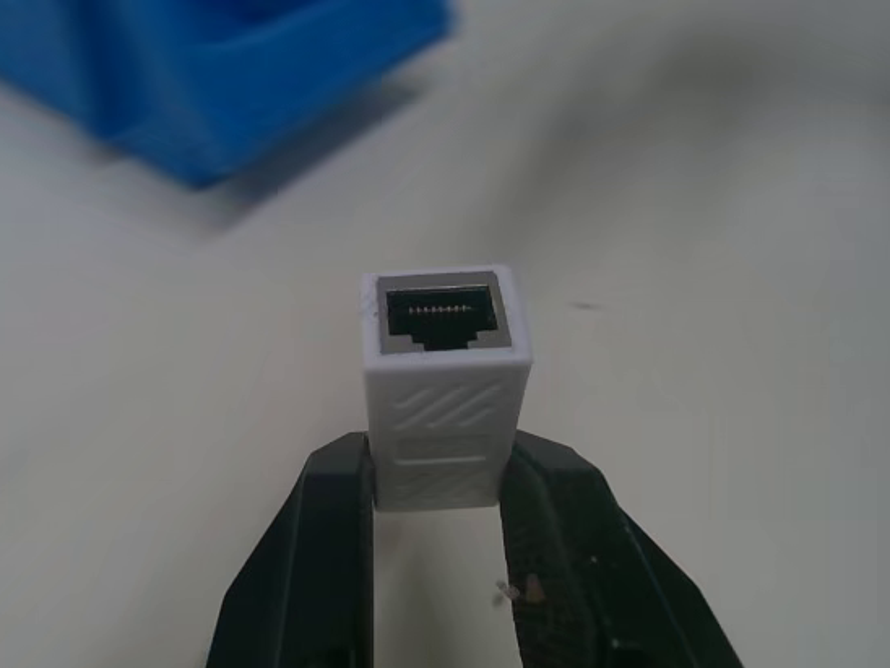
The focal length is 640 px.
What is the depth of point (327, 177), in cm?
21.2
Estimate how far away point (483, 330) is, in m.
0.084
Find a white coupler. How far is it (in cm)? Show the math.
Pixel: (442, 376)
Endpoints: (365, 394), (525, 384)
Span in pixels = sqrt((525 - 365)**2 + (394 - 384)**2) = 160 px
True span ~ 2.0 cm
Distance = focal length * true span / span in pixels = 640 * 2.0 / 160 = 8.0 cm
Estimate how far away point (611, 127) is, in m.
0.250
